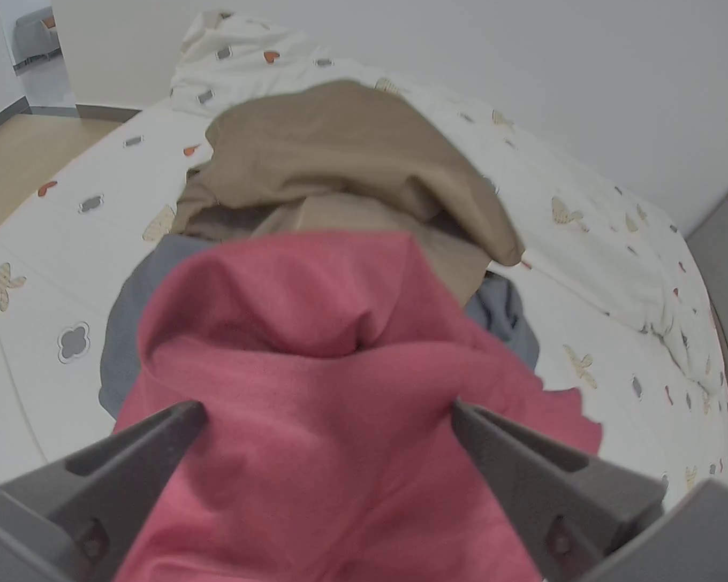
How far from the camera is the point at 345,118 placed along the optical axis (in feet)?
0.717

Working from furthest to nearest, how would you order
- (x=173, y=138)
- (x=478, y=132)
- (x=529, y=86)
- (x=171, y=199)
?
1. (x=529, y=86)
2. (x=478, y=132)
3. (x=173, y=138)
4. (x=171, y=199)

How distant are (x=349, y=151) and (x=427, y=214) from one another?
76mm

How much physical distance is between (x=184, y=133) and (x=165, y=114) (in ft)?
0.406

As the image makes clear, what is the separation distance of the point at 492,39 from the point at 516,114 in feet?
0.727

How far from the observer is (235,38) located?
46.1 centimetres

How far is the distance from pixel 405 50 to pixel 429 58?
0.069 meters

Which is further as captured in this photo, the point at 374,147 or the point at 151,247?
the point at 151,247

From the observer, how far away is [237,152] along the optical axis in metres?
0.188

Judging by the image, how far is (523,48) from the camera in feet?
1.732

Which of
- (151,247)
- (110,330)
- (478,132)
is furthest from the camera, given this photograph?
(478,132)

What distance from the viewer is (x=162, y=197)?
32.2 cm

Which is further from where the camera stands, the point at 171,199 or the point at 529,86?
the point at 529,86

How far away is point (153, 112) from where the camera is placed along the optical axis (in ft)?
1.413

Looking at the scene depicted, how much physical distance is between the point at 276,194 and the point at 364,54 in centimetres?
74.7

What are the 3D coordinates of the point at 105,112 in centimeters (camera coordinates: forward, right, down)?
(84.6, -127.2, -89.0)

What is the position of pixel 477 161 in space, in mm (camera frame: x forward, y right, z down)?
(475, 218, -236)

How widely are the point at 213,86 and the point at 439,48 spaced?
589 millimetres

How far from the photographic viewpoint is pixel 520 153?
54.4 centimetres

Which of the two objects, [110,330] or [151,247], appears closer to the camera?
[110,330]

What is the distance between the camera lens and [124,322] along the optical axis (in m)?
0.172

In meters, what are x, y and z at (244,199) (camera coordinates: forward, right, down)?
(0.177, -0.083, -0.065)

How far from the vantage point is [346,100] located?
0.233m
